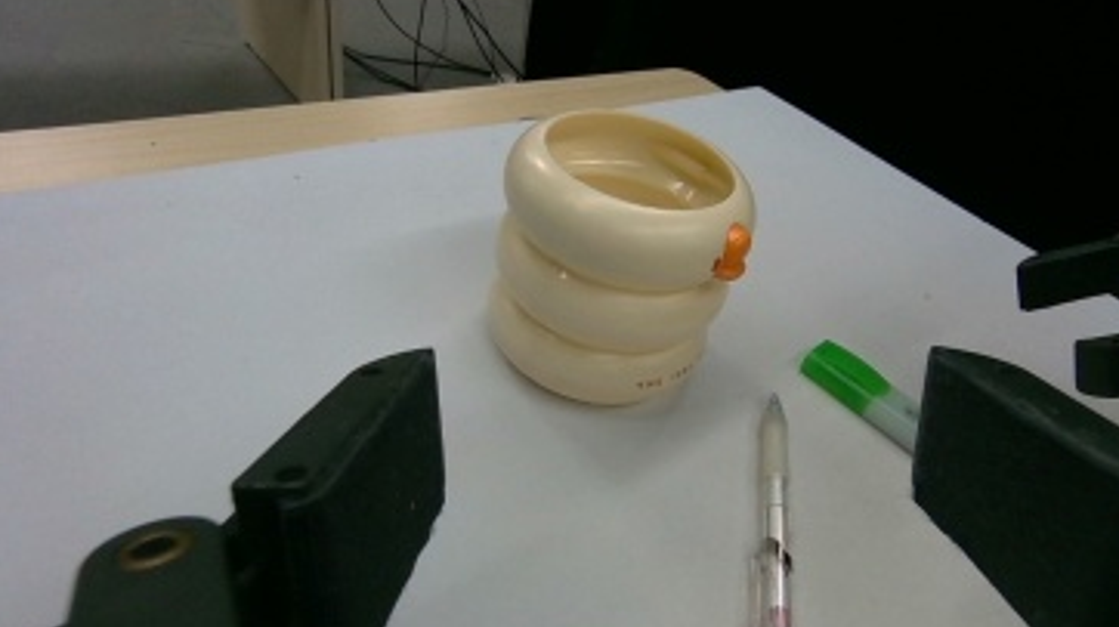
| breadth of the cream pen holder at pixel (625, 254) | 9.7 cm |
| distance from camera to the cream pen holder at pixel (625, 254) | 23.7 cm |
